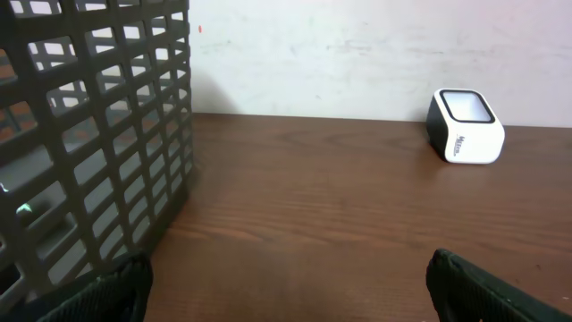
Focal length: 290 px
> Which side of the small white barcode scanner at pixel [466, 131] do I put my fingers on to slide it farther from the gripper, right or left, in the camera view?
left
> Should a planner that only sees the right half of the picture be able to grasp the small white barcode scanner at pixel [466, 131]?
yes
